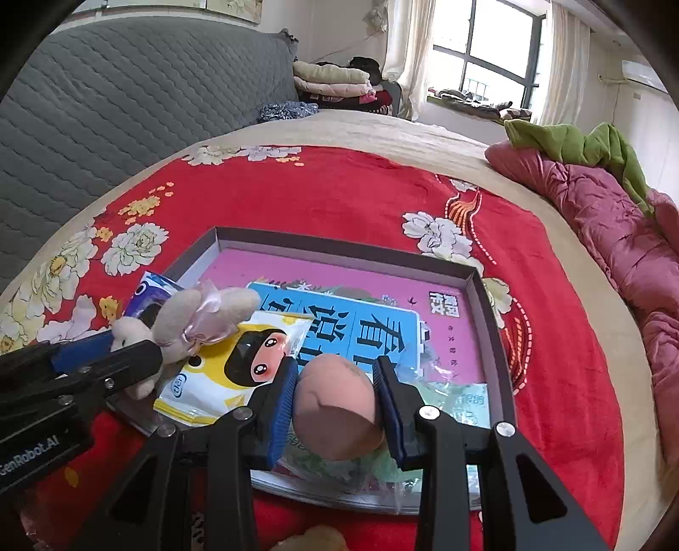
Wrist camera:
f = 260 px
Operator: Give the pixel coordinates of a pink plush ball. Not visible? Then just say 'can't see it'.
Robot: (335, 407)
